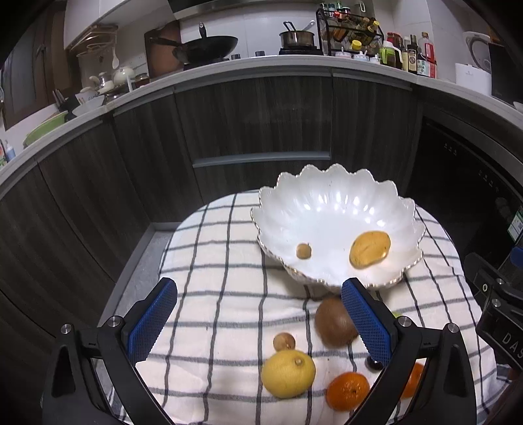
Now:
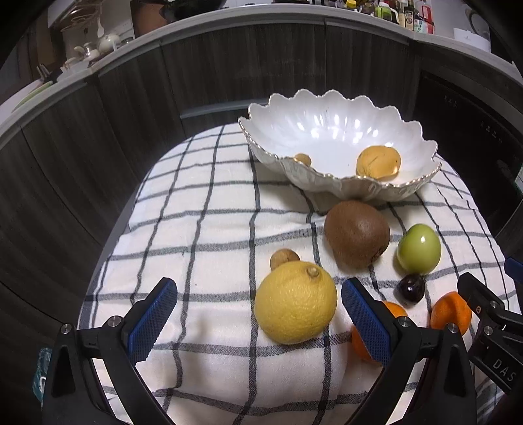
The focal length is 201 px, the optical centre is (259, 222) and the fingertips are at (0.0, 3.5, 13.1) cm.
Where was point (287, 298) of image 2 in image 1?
[281, 376]
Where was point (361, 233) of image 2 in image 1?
[339, 328]
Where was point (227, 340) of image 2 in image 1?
[241, 392]
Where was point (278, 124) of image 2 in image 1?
[286, 206]
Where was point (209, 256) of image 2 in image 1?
[227, 331]
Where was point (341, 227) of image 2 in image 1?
[326, 322]
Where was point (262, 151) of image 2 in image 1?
[269, 253]
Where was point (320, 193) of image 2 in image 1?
[315, 285]
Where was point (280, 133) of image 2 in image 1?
[288, 216]
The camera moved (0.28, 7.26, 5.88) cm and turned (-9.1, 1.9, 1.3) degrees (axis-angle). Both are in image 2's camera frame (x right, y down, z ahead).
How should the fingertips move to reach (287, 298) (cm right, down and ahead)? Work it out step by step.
Same point in image 1: (281, 376)
Lens distortion: too large to triangulate
Depth ≈ 10.3 cm
Right of the camera ≈ 1.5 cm
Down from the camera ≈ 4.2 cm
Offset = (right, down, depth) − fingertips = (1.5, 4.2, 10.3) − (0.0, 3.5, 13.1) = (1.5, 0.7, -2.8) cm
Between the fingers? maybe
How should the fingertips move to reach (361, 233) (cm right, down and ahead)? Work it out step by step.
Same point in image 1: (339, 328)
Lens distortion: too large to triangulate
Depth ≈ 14.4 cm
Right of the camera ≈ 8.0 cm
Down from the camera ≈ 0.9 cm
Offset = (right, down, depth) − fingertips = (8.0, 0.9, 14.4) − (0.0, 3.5, 13.1) = (8.0, -2.6, 1.3) cm
Between the fingers? no
